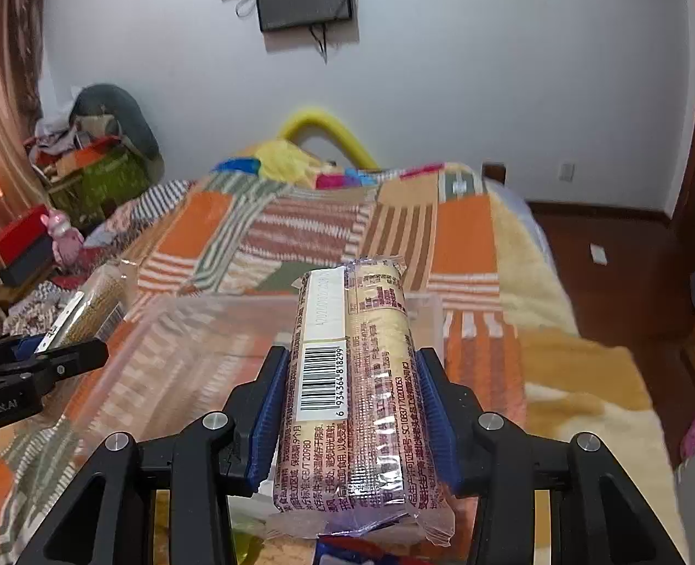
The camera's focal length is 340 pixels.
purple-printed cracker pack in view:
Yes.
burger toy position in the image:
Not in the image.
